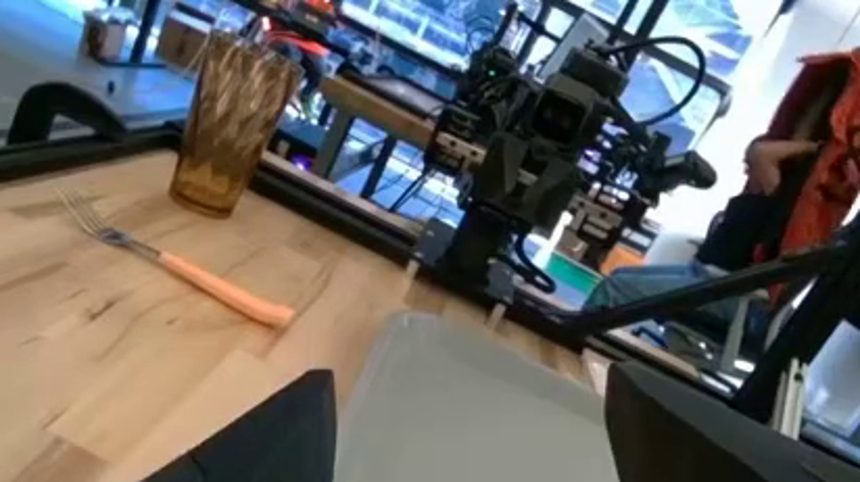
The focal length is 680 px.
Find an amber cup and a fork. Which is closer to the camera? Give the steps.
Amber cup: at (249, 76), depth ≈ 60.3 cm
Fork: at (264, 311), depth ≈ 50.3 cm
Depths: 50.3 < 60.3
Closer: fork
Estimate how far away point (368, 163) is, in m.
3.218
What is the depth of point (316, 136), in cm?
294.4
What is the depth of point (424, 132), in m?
2.006
